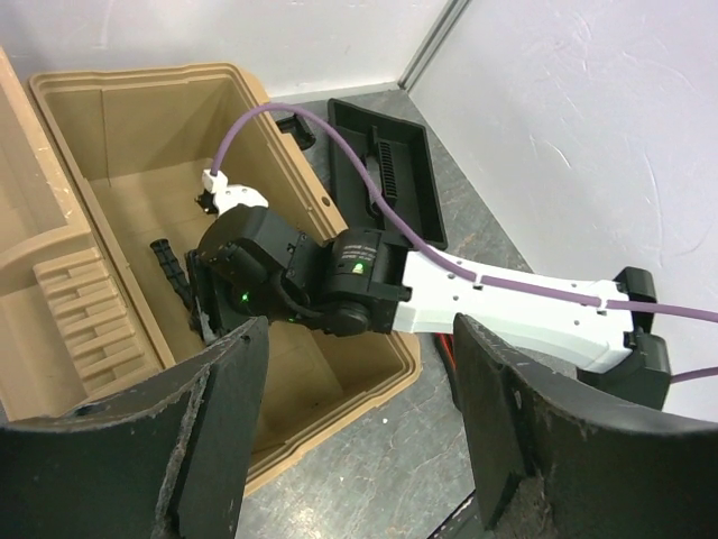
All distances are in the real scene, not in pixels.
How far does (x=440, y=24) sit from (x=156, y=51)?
562 mm

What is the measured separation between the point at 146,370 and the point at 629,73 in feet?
2.667

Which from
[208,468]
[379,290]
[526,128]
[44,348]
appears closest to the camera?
[208,468]

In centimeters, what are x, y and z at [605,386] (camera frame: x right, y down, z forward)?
(18.6, 9.0, 33.8)

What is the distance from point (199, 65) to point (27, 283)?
1.500ft

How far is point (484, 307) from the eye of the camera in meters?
0.334

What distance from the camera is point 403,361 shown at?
469 millimetres

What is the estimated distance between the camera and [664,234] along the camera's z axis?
2.387 ft

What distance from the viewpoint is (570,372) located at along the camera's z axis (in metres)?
0.807

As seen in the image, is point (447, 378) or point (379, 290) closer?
point (379, 290)

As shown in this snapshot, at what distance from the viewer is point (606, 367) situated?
33.5 centimetres

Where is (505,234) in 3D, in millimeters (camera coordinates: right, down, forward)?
(287, -75, 904)

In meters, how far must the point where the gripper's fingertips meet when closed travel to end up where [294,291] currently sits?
0.222

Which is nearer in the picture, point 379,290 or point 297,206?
point 379,290

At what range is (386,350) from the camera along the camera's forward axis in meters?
0.485

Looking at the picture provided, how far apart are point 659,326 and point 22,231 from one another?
915 millimetres

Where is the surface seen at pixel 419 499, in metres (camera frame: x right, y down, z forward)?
(0.071, 0.303, 0.580)

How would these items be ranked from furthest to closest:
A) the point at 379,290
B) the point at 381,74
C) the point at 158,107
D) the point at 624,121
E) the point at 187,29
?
the point at 381,74 > the point at 624,121 > the point at 187,29 > the point at 158,107 > the point at 379,290

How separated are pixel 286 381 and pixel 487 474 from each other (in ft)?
1.598

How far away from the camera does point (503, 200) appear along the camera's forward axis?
936 mm

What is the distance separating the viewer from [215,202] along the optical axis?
1.410 ft

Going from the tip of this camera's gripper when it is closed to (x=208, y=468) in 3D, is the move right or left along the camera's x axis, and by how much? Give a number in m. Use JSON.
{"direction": "left", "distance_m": 0.031}

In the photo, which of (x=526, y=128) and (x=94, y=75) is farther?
(x=526, y=128)

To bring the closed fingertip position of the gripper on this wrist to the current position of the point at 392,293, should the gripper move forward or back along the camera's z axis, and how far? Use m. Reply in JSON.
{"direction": "forward", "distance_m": 0.188}

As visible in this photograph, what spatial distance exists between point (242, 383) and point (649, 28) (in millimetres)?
805

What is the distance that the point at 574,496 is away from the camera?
0.065 m

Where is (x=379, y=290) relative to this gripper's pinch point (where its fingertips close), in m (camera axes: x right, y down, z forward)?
(0.013, -0.005, 0.188)
